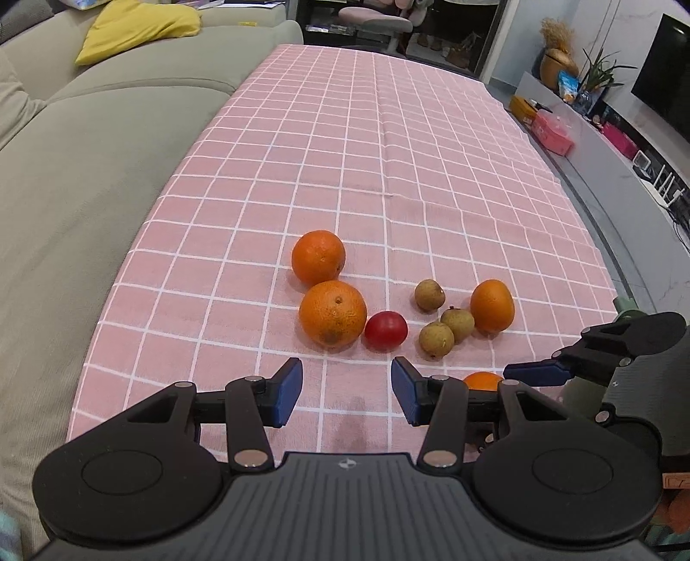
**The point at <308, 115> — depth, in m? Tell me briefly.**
It's 0.444 metres away.

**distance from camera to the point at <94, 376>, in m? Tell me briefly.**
Its depth is about 0.185 metres.

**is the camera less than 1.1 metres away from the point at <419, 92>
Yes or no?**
Yes.

